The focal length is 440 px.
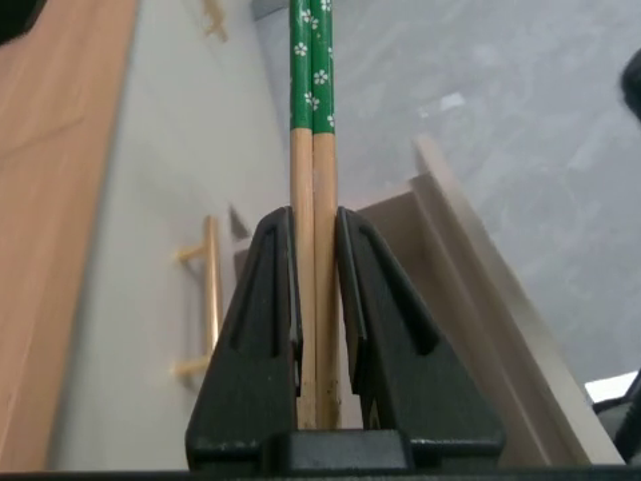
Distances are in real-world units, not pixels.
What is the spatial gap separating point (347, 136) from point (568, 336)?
772 millimetres

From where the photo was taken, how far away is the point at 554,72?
4.362 feet

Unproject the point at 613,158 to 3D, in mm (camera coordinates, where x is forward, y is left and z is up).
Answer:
(1134, -712, 200)

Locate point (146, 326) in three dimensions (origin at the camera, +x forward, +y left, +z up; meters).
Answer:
(0.262, 0.108, -0.053)

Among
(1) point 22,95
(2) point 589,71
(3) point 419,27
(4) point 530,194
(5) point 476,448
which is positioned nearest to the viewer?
(5) point 476,448

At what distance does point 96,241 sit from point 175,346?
3.64 inches

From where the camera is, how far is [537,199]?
1.105 m

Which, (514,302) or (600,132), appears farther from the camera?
(600,132)

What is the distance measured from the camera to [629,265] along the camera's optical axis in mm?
981

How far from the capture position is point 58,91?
0.276m

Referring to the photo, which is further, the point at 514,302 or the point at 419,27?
the point at 419,27

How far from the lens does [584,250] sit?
1.015 meters

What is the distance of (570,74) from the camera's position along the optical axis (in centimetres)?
131.8

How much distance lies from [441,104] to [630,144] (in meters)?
0.480

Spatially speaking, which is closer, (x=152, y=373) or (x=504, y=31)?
(x=152, y=373)

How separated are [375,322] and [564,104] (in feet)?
4.579

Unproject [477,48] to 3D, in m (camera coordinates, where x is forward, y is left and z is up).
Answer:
(1.448, -0.495, 0.611)

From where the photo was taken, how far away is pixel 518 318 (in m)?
0.347

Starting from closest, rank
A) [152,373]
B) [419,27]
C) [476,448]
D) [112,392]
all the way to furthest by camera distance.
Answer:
[476,448], [112,392], [152,373], [419,27]

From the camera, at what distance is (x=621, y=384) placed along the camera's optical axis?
0.856m

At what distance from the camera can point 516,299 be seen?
1.171ft

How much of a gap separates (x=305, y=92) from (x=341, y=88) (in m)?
1.410

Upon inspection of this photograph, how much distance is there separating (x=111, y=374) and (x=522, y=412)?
300 mm
